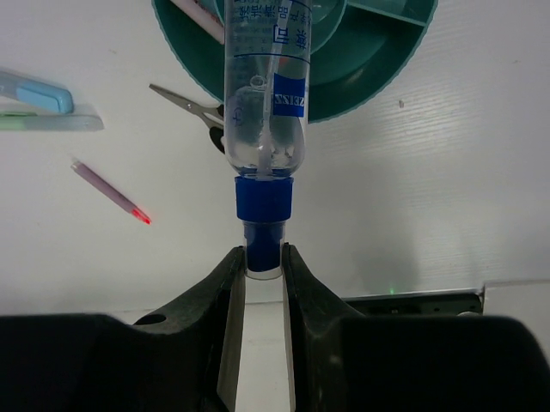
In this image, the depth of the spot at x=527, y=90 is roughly 26 cm.
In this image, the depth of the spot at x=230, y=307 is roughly 8 cm.
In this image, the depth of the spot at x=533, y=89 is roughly 26 cm.
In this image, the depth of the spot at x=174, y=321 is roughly 7 cm.
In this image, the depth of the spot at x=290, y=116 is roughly 12 cm.
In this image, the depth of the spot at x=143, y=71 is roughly 30 cm.
